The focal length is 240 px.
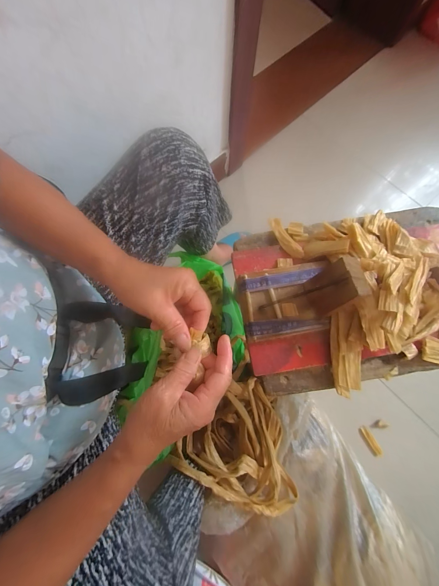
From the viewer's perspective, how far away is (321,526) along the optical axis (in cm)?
48.6

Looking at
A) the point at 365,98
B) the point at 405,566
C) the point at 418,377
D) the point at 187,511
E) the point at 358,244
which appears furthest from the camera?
the point at 365,98

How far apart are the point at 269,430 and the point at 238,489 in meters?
0.12

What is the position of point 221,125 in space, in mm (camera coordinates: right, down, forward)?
(7, -491, 697)

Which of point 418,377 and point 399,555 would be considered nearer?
point 399,555

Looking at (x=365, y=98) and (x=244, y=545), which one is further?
(x=365, y=98)

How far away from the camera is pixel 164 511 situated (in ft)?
1.31

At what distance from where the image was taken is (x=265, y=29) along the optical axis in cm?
103.6

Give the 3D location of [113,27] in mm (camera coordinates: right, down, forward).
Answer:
(-157, -391, 350)

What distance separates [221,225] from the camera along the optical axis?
595mm

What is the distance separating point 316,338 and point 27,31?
0.53 m

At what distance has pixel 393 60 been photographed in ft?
3.32

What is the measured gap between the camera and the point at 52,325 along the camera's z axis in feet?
0.81

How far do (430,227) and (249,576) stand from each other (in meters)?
0.76

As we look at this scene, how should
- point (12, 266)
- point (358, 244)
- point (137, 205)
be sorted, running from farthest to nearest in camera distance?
point (137, 205) → point (358, 244) → point (12, 266)

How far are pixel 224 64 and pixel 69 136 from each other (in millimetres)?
413

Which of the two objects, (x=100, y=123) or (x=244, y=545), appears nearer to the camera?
(x=100, y=123)

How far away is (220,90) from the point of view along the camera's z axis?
61.0 centimetres

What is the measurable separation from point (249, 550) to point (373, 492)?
300 mm

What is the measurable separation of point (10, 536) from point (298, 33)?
68.00 inches

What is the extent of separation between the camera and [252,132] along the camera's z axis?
81.5 centimetres

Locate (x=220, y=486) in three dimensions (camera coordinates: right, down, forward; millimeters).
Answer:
(1, 369, 454)

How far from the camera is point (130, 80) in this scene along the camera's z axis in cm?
41.5
